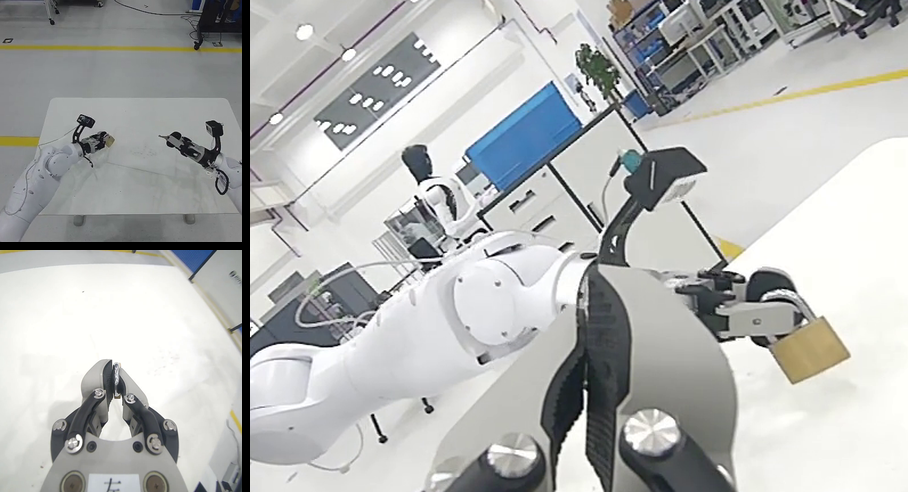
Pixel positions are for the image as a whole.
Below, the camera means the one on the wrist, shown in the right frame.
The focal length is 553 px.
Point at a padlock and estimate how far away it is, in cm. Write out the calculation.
Position in the image: (811, 351)
Edges: (780, 365), (838, 336)
Apparent span = sqrt((838 - 780)^2 + (365 - 336)^2) = 65 px
True span ≈ 4.2 cm
Depth = focal length * true span / apparent span = 553 * 4.2 / 65 = 35.7 cm
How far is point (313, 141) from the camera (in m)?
5.975
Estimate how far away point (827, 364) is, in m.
0.379
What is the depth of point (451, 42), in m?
5.978
